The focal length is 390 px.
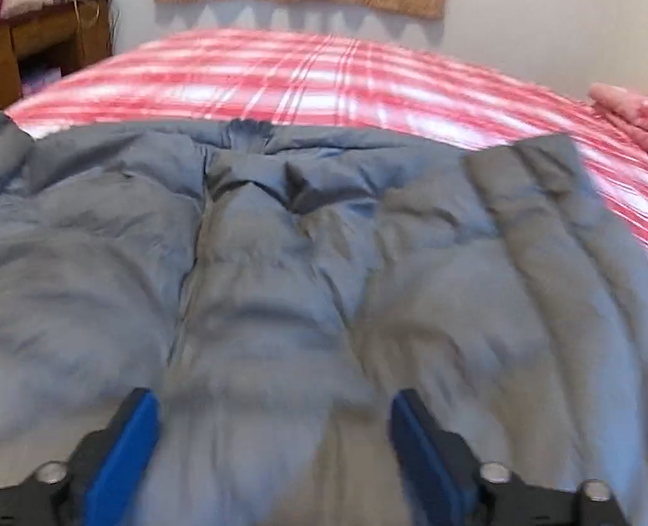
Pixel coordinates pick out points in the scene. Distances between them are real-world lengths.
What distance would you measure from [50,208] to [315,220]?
160mm

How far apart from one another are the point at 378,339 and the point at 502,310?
60 mm

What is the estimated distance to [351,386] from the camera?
134 mm

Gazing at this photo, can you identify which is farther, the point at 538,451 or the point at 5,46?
the point at 5,46

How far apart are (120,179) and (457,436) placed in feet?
0.758

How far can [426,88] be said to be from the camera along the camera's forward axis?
2.136 ft

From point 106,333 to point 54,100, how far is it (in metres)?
0.558

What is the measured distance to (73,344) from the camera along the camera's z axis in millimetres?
130

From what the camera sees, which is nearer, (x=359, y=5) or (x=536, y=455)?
(x=536, y=455)

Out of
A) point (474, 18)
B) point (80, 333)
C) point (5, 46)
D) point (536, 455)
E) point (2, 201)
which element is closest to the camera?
point (536, 455)

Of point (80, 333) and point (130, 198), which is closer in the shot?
point (80, 333)

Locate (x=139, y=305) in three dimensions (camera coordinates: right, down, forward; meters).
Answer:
(-0.079, 0.018, 0.154)

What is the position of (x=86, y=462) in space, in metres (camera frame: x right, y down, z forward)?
(-0.052, 0.044, 0.066)

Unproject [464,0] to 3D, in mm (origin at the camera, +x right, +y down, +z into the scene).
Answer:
(770, -1357, 1590)

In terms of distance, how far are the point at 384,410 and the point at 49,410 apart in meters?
0.123

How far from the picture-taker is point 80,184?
0.699 feet

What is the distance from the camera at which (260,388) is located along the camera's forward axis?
0.128 metres

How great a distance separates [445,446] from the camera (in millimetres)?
83

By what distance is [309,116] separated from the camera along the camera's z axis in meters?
0.440

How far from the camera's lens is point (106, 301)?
15.1 centimetres

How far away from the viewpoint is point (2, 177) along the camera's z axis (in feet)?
0.653

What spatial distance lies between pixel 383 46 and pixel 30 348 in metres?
1.164

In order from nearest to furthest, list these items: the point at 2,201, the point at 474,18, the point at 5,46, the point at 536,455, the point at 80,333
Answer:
the point at 536,455 → the point at 80,333 → the point at 2,201 → the point at 5,46 → the point at 474,18
